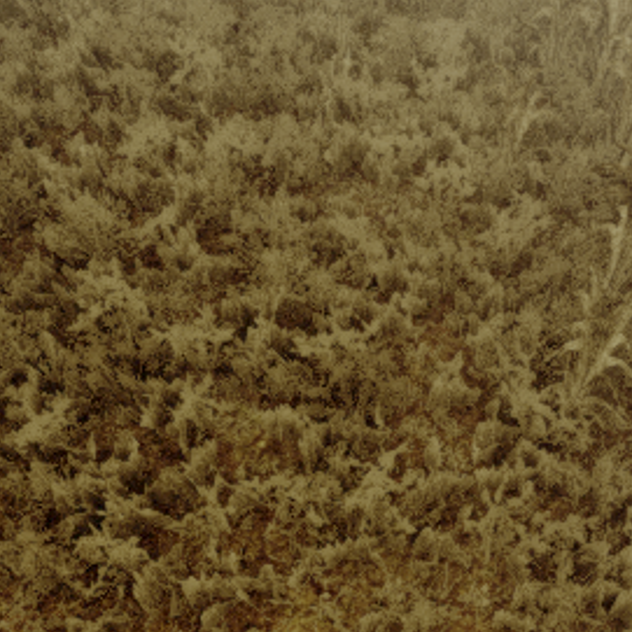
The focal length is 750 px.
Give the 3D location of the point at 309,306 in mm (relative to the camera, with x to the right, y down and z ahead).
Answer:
(4, -49, 6277)

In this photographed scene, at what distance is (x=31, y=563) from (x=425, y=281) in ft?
10.9

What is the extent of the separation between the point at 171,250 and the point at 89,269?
59 centimetres

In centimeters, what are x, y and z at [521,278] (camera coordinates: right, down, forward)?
(168, -29, 587)

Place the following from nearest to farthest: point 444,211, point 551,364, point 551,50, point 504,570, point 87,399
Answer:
point 504,570, point 551,364, point 87,399, point 444,211, point 551,50

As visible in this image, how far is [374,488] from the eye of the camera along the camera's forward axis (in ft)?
15.4

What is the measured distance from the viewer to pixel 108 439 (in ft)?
18.4

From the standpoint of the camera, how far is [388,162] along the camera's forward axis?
682cm

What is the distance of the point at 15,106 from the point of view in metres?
7.16

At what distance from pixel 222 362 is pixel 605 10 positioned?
16.1 ft

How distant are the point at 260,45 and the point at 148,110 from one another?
1200 mm

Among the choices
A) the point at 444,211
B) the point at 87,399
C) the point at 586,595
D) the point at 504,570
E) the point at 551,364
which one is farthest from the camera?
the point at 444,211

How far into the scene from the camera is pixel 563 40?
7.37 meters

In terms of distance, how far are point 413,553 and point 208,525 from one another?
1.35 m

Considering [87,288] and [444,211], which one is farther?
[444,211]

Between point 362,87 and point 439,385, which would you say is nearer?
point 439,385

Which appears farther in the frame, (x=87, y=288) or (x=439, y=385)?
(x=87, y=288)

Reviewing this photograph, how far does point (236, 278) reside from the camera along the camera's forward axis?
649cm

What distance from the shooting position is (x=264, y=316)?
5.94 meters

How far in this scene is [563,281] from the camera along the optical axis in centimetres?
578

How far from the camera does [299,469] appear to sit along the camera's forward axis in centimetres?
540

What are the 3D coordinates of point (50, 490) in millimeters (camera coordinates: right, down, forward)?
(-1626, 1156, 5216)

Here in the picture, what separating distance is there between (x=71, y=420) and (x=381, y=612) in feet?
8.68
